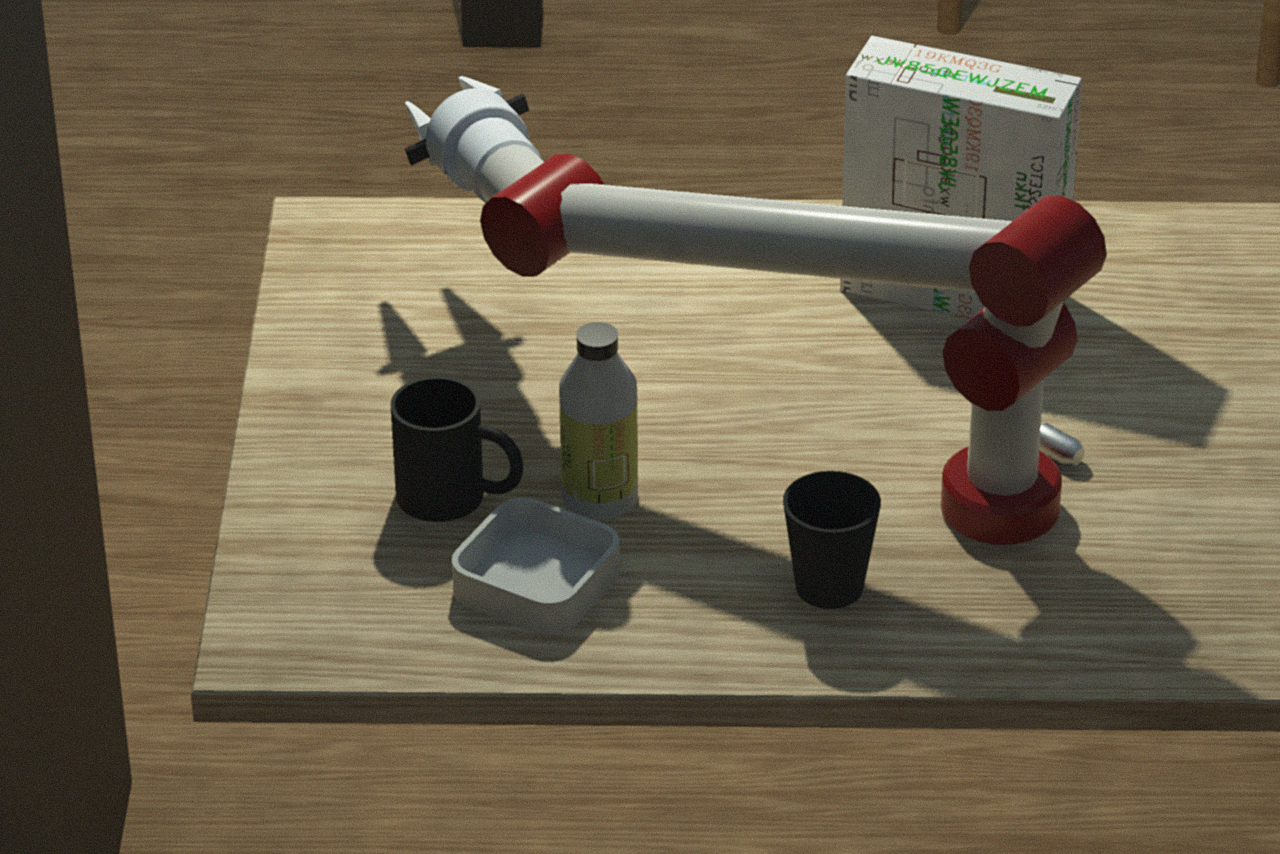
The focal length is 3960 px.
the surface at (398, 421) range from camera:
286 cm
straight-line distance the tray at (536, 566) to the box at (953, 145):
47 cm
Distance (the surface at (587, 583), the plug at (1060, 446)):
39 cm
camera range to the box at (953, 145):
300 cm
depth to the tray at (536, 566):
286 cm
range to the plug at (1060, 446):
294 cm
